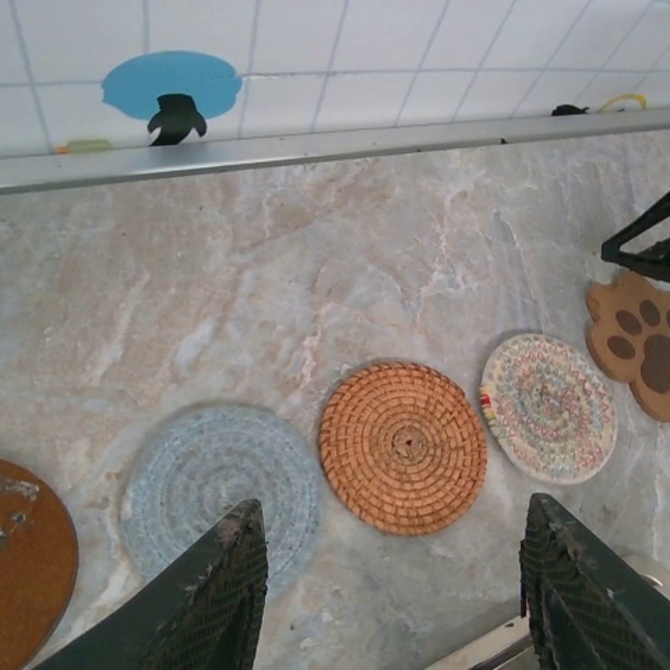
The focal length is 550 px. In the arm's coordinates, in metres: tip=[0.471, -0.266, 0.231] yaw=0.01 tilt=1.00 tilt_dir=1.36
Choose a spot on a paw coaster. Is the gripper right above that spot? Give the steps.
Paw coaster: pixel (651, 346)
Spot straight below the gripper: (257, 589)
Gap right in the image ≈ 0.285 m
Gap up in the image ≈ 0.175 m
Image right, in the arm's axes = (cos(yaw), sin(yaw)) = (cos(0.01), sin(0.01)) = (1.000, 0.010)
Image up, in the arm's axes = (-sin(yaw), cos(yaw)) = (-0.010, 1.000)
Move = gap right · image right + gap up · image up = 0.285 · (1.000, 0.010) + 0.175 · (-0.010, 1.000) = (0.283, 0.178) m
New position = tip + move = (0.471, -0.266) + (0.283, 0.178) = (0.754, -0.088) m
Distance to move = √(0.283² + 0.178²) = 0.334 m
Lined up (within 0.02 m)? 0.334 ≥ 0.02, so no
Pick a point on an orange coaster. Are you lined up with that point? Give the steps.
Orange coaster: pixel (404, 447)
Spot straight below the gripper: (257, 589)
Gap right in the image ≈ 0.080 m
Gap up in the image ≈ 0.080 m
Image right, in the arm's axes = (cos(yaw), sin(yaw)) = (cos(0.01), sin(0.01)) = (1.000, 0.010)
Image up, in the arm's axes = (-sin(yaw), cos(yaw)) = (-0.010, 1.000)
Move = gap right · image right + gap up · image up = 0.080 · (1.000, 0.010) + 0.080 · (-0.010, 1.000) = (0.079, 0.081) m
New position = tip + move = (0.471, -0.266) + (0.079, 0.081) = (0.550, -0.185) m
Distance to move = √(0.079² + 0.081²) = 0.113 m
Lined up (within 0.02 m)? 0.113 ≥ 0.02, so no
